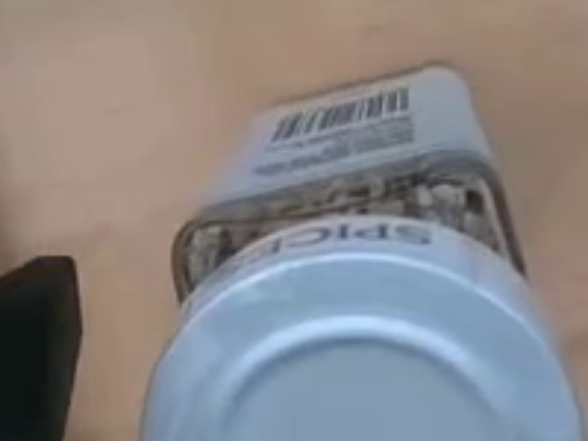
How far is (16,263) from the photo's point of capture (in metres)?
0.205

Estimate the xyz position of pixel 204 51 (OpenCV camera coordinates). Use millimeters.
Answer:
(-18, -34, 187)

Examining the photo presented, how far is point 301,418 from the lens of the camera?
9.3cm

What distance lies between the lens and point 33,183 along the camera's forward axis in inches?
7.85

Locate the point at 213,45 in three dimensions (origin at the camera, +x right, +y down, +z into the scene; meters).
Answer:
(-0.016, -0.035, 0.186)

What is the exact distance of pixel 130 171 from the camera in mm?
196

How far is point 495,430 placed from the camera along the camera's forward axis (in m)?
0.091

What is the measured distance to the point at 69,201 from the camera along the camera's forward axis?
0.200 metres

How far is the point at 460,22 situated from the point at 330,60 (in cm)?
2.6

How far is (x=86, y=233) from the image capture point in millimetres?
202

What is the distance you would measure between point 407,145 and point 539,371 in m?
0.041

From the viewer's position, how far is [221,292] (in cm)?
9.2

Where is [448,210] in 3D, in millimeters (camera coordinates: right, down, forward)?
(17, -1, 106)

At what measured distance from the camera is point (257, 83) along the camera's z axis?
0.188 meters

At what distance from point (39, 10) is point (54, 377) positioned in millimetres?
107
